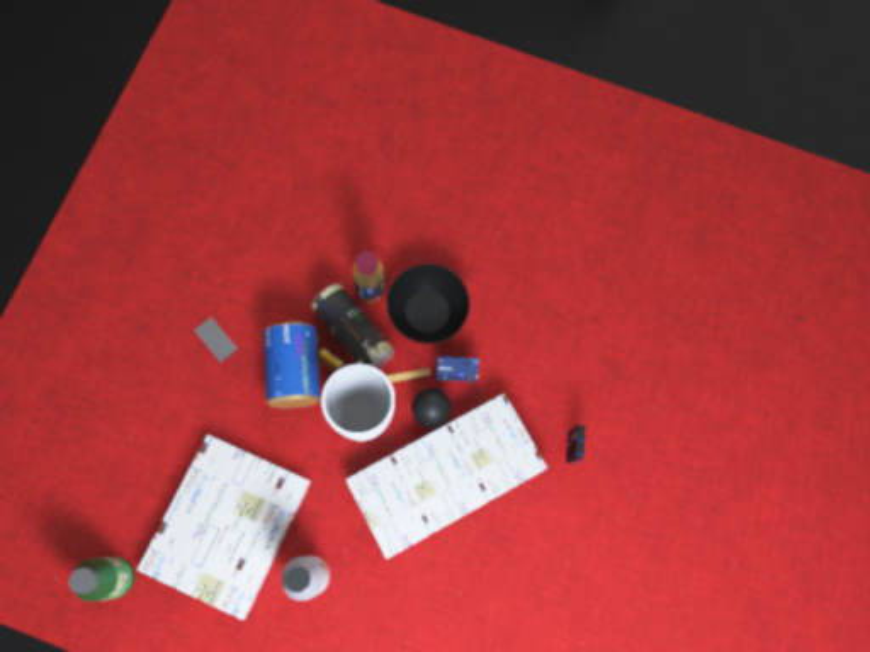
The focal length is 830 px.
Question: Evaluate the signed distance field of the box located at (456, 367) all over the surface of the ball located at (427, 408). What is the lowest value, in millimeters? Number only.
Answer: 18

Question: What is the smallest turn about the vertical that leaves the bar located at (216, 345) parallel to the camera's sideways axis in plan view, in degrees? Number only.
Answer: 49

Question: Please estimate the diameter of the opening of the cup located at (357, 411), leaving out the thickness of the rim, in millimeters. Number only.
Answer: 85

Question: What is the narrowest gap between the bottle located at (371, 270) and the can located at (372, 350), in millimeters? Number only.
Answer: 12

